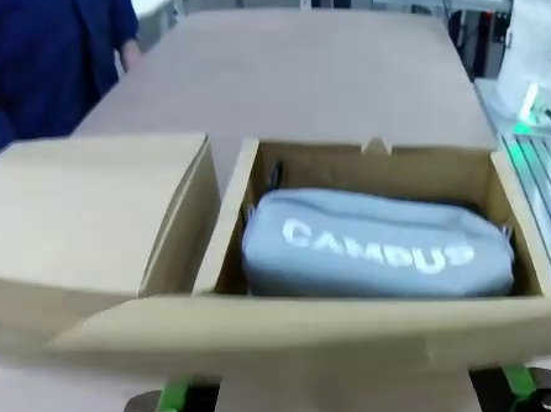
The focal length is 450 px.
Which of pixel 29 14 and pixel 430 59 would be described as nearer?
pixel 29 14

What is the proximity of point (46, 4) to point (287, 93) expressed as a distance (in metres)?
0.447

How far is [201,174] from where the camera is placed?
39.3cm

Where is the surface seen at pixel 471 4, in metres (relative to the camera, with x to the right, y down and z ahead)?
(0.761, -0.815, 1.540)

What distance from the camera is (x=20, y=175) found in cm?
38.2

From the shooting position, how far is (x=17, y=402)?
0.306 meters

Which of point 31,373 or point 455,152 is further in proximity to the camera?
point 455,152

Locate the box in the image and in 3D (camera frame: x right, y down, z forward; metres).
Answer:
[505,205], at (0.191, -0.001, 0.338)

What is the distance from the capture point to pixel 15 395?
1.021 ft

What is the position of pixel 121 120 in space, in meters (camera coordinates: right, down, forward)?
(-0.230, -0.127, 0.634)

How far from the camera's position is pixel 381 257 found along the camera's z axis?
315 mm

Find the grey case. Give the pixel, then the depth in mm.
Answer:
(373,247), 324 mm

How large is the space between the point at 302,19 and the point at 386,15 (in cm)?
18.9

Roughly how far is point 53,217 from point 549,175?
2.481 feet

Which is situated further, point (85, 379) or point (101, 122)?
point (101, 122)

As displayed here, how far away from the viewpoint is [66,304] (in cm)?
29.9

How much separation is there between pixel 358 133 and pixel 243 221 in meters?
0.260

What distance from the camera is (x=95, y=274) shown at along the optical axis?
0.290m

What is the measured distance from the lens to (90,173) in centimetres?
37.3
